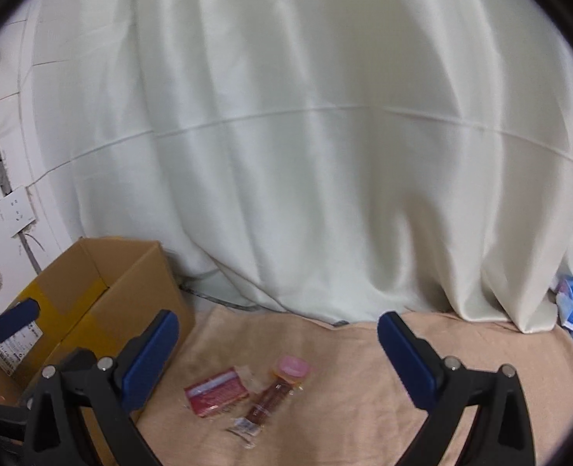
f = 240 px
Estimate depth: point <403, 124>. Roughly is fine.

About 20 centimeters

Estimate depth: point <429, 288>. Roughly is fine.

About 33 centimeters

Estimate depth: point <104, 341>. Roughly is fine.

About 18 centimeters

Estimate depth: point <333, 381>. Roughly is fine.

About 25 centimeters

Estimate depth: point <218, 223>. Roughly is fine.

About 30 centimeters

